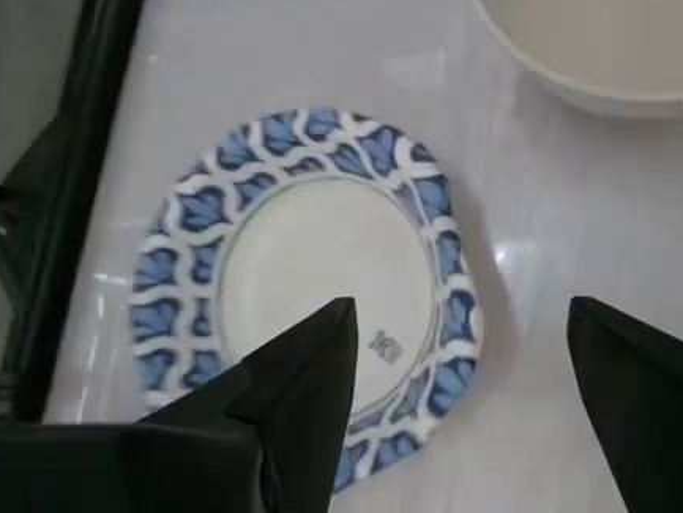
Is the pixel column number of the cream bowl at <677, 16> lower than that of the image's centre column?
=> no
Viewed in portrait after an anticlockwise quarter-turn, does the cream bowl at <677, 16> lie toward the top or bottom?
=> top
